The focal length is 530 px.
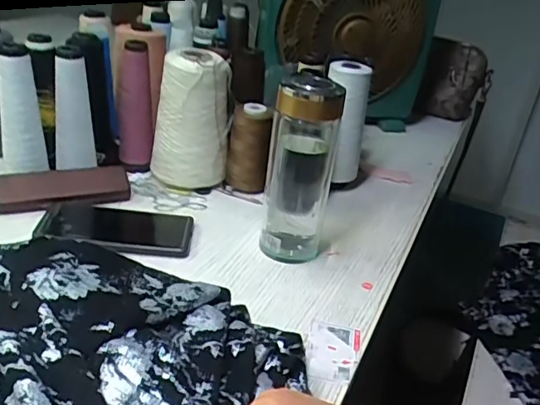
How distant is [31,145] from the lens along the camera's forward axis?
616 millimetres

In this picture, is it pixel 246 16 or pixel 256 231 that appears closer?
pixel 256 231

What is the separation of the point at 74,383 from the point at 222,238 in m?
0.337

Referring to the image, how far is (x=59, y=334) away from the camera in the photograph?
0.303m

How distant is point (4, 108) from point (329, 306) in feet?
1.372

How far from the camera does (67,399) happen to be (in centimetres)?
26.8

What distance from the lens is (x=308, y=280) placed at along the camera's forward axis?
55.4 centimetres

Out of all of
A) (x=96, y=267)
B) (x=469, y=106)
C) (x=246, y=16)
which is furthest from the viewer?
(x=469, y=106)

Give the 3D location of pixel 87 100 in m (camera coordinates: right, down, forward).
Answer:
(-0.216, -0.120, 0.630)

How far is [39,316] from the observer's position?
314 mm

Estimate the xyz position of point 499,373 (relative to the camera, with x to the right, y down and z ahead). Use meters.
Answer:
(0.378, 0.280, 0.877)

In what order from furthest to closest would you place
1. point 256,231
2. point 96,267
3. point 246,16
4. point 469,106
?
point 469,106 → point 246,16 → point 256,231 → point 96,267

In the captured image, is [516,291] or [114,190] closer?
[114,190]

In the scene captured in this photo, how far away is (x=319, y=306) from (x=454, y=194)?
1359 mm

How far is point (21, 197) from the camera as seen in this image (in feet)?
1.962

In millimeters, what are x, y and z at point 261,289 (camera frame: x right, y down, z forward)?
(-8, 86, 531)

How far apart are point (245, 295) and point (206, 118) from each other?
0.768 feet

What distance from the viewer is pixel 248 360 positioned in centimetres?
36.3

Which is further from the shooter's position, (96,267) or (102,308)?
(96,267)

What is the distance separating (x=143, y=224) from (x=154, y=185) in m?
0.072

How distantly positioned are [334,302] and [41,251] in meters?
0.277

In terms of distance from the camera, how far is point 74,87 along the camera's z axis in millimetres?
613

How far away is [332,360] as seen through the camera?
0.464m
